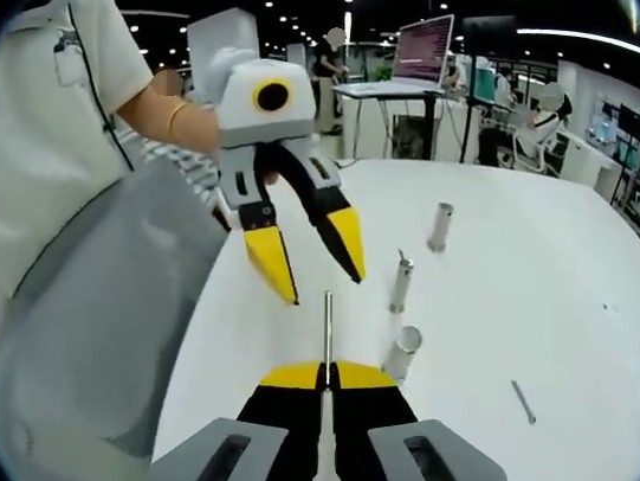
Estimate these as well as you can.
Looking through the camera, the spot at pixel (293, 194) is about 449 millimeters away.
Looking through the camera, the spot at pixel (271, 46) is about 4125 millimeters away.
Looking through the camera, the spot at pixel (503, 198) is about 414 millimeters away.
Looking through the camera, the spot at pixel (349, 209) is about 164 millimeters away.
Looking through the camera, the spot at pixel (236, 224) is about 154 millimeters away.
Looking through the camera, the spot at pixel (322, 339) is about 222 millimeters away.
